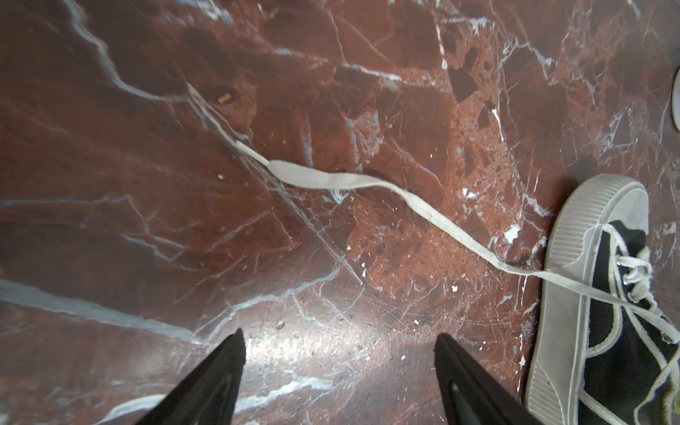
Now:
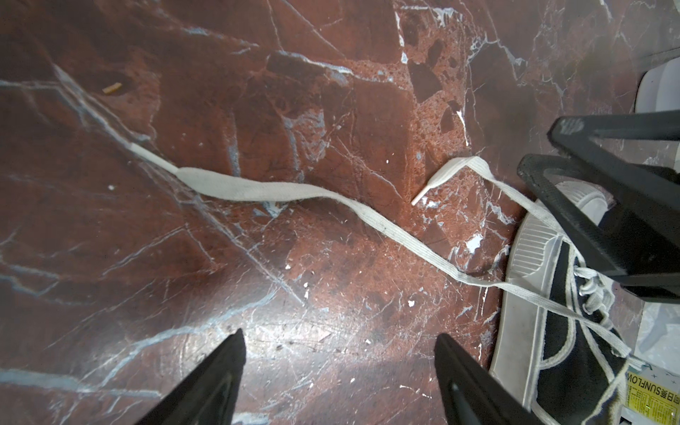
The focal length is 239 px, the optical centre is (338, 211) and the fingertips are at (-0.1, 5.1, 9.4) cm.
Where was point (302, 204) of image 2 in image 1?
[360, 192]
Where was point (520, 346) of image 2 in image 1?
[563, 336]
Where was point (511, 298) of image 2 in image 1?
[552, 288]
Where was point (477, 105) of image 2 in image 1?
[511, 103]
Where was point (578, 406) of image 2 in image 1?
[629, 393]
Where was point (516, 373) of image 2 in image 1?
[561, 362]
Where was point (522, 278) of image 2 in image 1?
[562, 268]
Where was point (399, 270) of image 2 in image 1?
[443, 256]
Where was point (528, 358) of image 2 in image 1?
[572, 347]
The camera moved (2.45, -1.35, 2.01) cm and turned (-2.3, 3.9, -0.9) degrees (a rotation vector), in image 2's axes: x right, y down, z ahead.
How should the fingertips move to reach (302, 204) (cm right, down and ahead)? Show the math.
In image 1: (360, 192)
Lens distortion: small
With the camera's turn undone = (360, 192) rotated by (2.3, -3.9, 0.9) degrees = (344, 183)
Disparity in x = 344 − 302 = 42 px
Pixels from centre = 344 − 338 = 6 px
Depth = (focal length × move right − pixels from centre × move ahead) / disparity = (239 × 2.45 − 6 × 2.01) / 42 = (585.55 − 12.06) / 42 = 573.49 / 42 = 13.7 cm
Right of the camera = (x − centre x) × depth / focal length = (302 − 338) × 13.7 / 239 = -2.1 cm
Down from the camera = (y − centre y) × depth / focal length = (204 − 211) × 13.7 / 239 = -0.4 cm
Offset = (right, down, depth) − fingertips = (-2.1, -0.4, 13.7) − (-0.1, 5.1, 9.4) = (-2.0, -5.5, 4.3) cm
Is that point where the fingertips would close? no
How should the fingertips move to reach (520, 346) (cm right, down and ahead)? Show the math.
In image 1: (563, 336)
Lens distortion: small
With the camera's turn undone = (563, 336) rotated by (2.3, -3.9, 0.9) degrees = (529, 320)
Disparity in y = 320 − 346 = -26 px
Pixels from centre = 320 − 211 = 109 px
Depth = (focal length × move down − pixels from centre × move ahead) / disparity = (239 × (-1.35) − 109 × 2.01) / (-26) = (-322.65 − 219.09) / (-26) = -541.74 / (-26) = 20.8 cm
Right of the camera ≈ 15.9 cm
Down from the camera ≈ 11.0 cm
Offset = (right, down, depth) − fingertips = (15.9, 11.0, 20.8) − (-0.1, 5.1, 9.4) = (16.0, 5.9, 11.4) cm
Is that point where the fingertips would close? no
